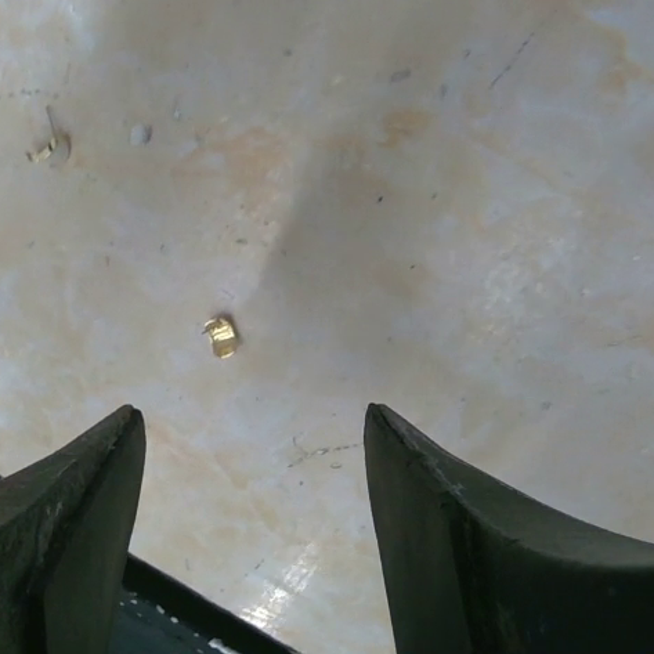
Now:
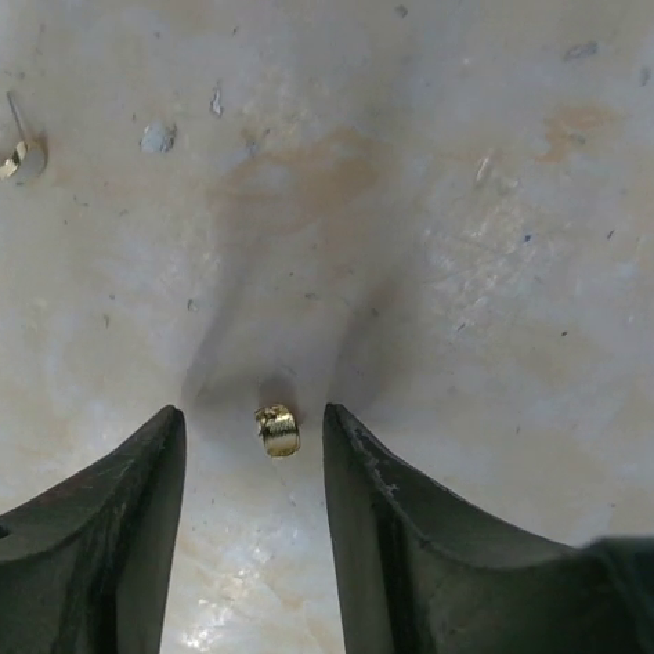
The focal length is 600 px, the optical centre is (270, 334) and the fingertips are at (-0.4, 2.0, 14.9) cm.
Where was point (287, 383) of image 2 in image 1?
[228, 304]
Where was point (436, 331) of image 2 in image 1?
[325, 265]
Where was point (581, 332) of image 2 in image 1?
[424, 266]
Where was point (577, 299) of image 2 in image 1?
[418, 241]
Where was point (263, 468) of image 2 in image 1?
[214, 369]
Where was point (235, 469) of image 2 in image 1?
[195, 369]
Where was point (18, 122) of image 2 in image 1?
[52, 125]
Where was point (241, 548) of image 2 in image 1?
[201, 437]
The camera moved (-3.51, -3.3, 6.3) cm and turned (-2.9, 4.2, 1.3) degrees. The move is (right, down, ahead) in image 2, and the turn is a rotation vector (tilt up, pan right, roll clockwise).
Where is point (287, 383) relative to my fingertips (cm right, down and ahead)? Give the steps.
In image 1: (228, 304)
Lens distortion: small
With the camera's turn undone = (228, 304) rotated by (2.9, -4.2, -1.3) degrees = (182, 275)
Parallax in y = 275 - 383 = -108 px
Pixels from centre = 275 - 334 = -59 px
Depth = (focal length * move down - pixels from centre * move ahead) / parallax = (600 * (-3.3) - (-59) * 6.3) / (-108) = (-1980 - (-371.7)) / (-108) = -1608.3 / (-108) = 14.9 cm
Right of the camera = (x - centre x) * depth / focal length = (287 - 270) * 14.9 / 600 = 0.4 cm
Down from the camera = (y - centre y) * depth / focal length = (383 - 334) * 14.9 / 600 = 1.2 cm
Offset = (right, down, depth) - fingertips = (0.4, 1.2, 14.9) - (-0.4, 2.0, 14.9) = (0.8, -0.8, 0.0) cm
If I closed now, would that point be between the fingertips? maybe
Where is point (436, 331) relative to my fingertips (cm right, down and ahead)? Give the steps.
In image 1: (325, 265)
Lens distortion: small
With the camera's turn undone = (325, 265) rotated by (2.9, -4.2, -1.3) degrees = (279, 234)
Parallax in x = 279 - 436 = -157 px
Pixels from centre = 279 - 270 = 9 px
Depth = (focal length * move right - pixels from centre * move ahead) / parallax = (600 * (-3.51) - 9 * 6.3) / (-157) = (-2106 - 56.7) / (-157) = -2162.7 / (-157) = 13.8 cm
Right of the camera = (x - centre x) * depth / focal length = (436 - 270) * 13.8 / 600 = 3.8 cm
Down from the camera = (y - centre y) * depth / focal length = (331 - 334) * 13.8 / 600 = -0.1 cm
Offset = (right, down, depth) - fingertips = (3.8, -0.1, 13.8) - (-0.4, 2.0, 14.9) = (4.2, -2.1, -1.1) cm
If I closed now, would that point be between the fingertips? no
